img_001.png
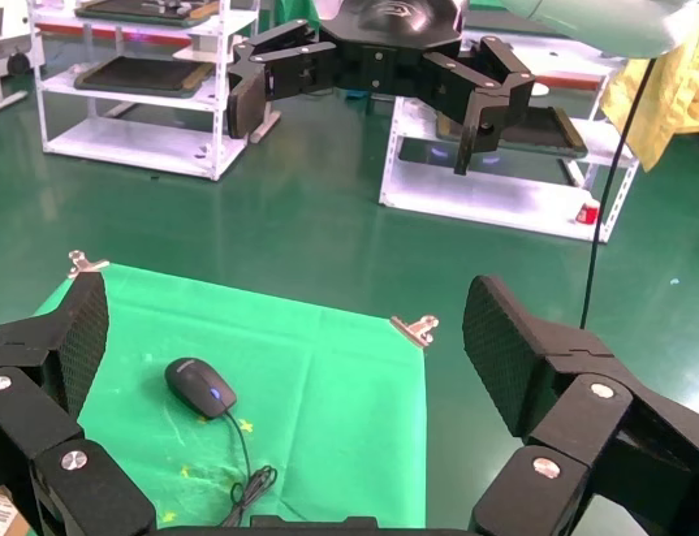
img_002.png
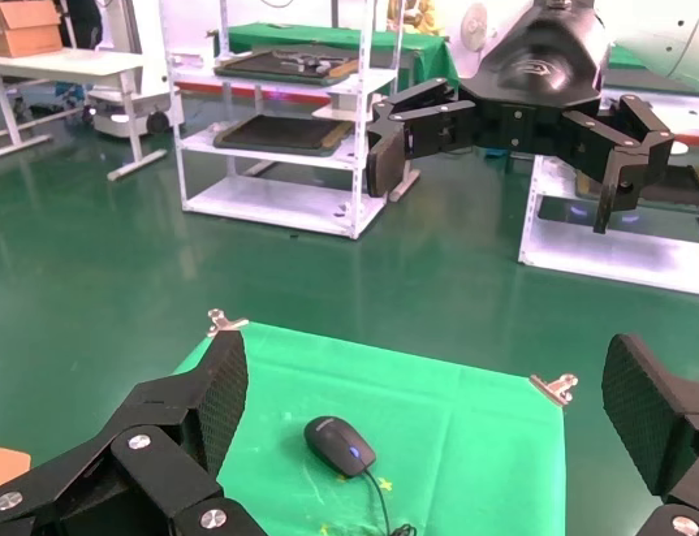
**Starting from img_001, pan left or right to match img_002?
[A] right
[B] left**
[B] left

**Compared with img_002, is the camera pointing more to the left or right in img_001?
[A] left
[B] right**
[B] right

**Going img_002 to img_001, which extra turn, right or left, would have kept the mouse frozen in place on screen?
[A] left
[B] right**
[A] left

